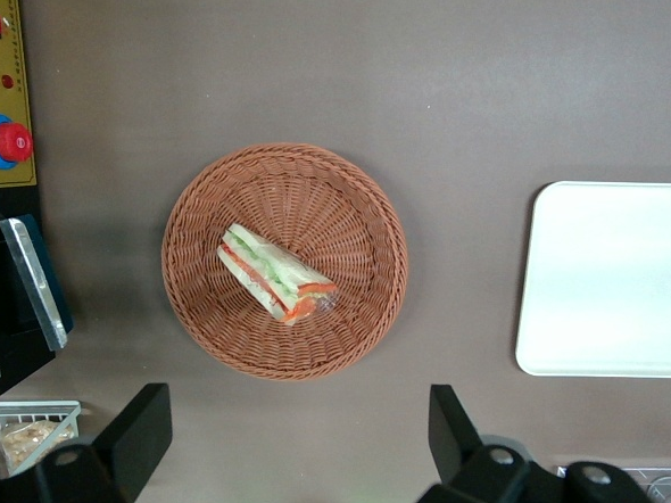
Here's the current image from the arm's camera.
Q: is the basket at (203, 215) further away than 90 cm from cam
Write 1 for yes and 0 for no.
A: 0
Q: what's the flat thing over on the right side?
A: a white rectangular tray or board
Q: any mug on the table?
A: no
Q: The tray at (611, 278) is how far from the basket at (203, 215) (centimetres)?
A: Measured in 3D, the distance from the basket at (203, 215) to the tray at (611, 278) is 53.3 cm.
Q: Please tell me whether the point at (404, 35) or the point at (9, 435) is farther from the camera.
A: When the point at (404, 35) and the point at (9, 435) are compared by camera distance, the farther is the point at (9, 435).
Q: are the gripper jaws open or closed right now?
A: open
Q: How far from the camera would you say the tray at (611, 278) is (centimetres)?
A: The z-distance from the camera to the tray at (611, 278) is 57.7 cm.
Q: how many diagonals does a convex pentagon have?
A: A convex pentagon has five diagonals.
